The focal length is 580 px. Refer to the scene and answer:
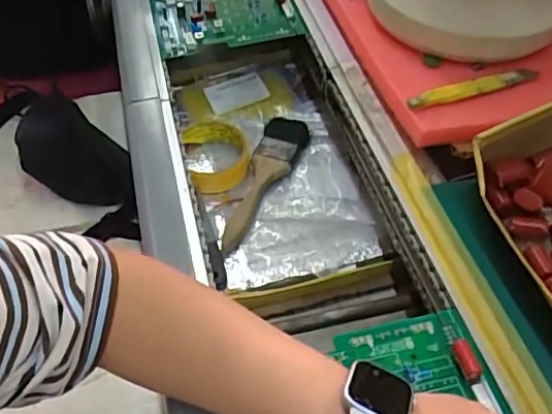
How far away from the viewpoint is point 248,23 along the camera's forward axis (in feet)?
2.276

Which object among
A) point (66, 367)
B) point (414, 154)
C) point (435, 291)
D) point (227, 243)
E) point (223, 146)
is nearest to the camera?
point (66, 367)

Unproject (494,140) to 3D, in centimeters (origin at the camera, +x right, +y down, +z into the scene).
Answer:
(17.3, -5.3, 48.2)

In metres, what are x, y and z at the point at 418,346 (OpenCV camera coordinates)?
(0.103, 0.102, 0.441)

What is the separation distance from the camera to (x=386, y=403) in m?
0.327

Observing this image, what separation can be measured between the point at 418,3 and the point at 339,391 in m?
0.415

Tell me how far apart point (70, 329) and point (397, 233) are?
0.309m

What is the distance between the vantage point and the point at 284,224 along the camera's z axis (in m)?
0.604

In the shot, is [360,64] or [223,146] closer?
[360,64]

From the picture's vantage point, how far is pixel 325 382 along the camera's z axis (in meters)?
0.328

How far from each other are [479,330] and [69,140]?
0.568 m

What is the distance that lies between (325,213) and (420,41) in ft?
0.630

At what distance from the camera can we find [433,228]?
48.7cm

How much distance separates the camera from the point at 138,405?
62.7 centimetres

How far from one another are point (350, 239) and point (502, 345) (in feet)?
0.642

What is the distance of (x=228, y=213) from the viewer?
620mm

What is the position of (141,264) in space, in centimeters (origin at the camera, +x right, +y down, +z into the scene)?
(-9.0, 3.9, 38.6)

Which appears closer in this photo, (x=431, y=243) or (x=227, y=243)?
(x=431, y=243)

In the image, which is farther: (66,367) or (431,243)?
(431,243)

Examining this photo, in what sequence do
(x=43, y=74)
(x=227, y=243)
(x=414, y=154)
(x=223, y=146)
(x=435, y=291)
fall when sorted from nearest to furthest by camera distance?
(x=435, y=291) → (x=414, y=154) → (x=227, y=243) → (x=223, y=146) → (x=43, y=74)

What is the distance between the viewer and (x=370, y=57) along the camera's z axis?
24.01 inches

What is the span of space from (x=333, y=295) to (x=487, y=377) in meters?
0.184

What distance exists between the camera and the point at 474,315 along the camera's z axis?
45.1cm
